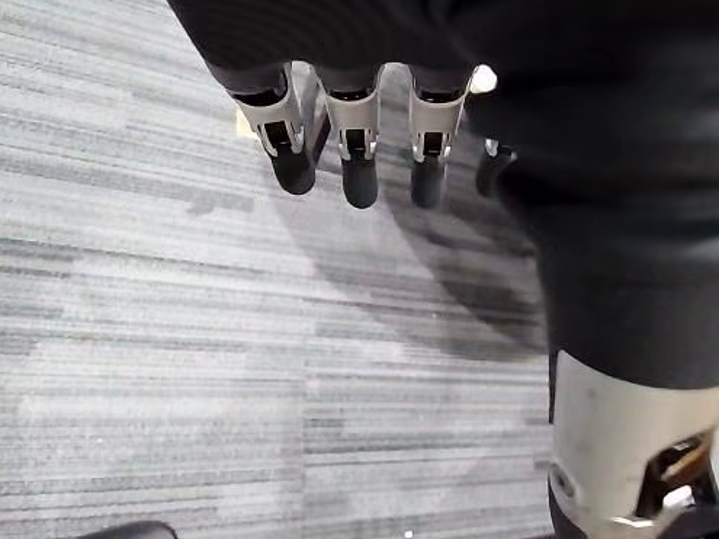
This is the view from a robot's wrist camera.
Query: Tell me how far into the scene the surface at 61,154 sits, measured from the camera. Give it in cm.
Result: approximately 63.8 centimeters
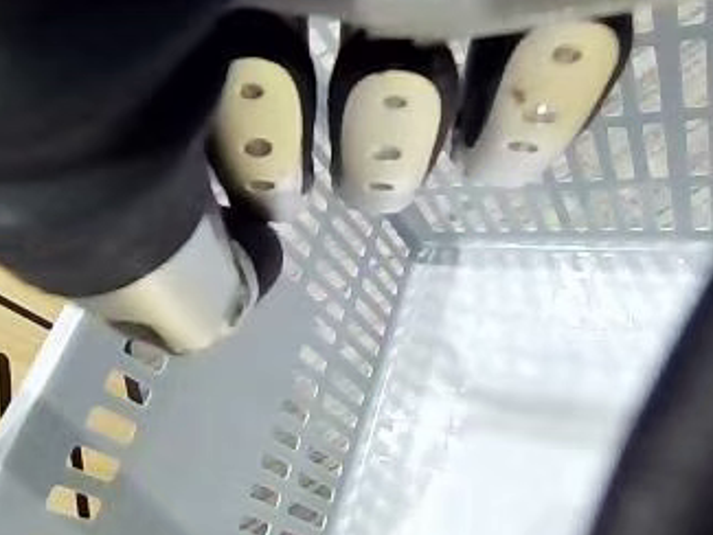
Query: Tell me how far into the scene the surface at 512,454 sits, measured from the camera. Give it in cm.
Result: approximately 32.6 centimeters
